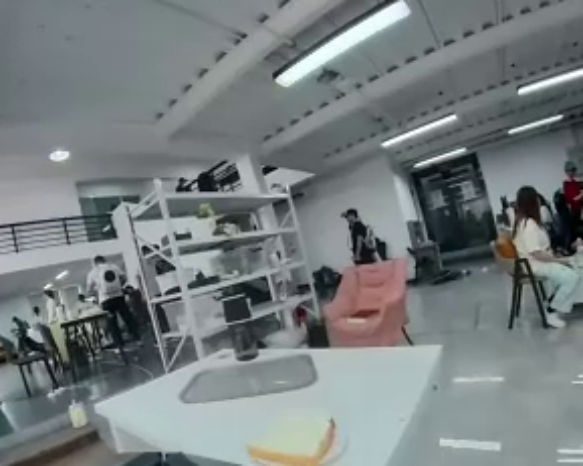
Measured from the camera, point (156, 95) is 9.1 feet away.
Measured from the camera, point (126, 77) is 7.6 feet away.
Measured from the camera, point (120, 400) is 2.4 feet away.
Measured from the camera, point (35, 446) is 4.0 feet away.
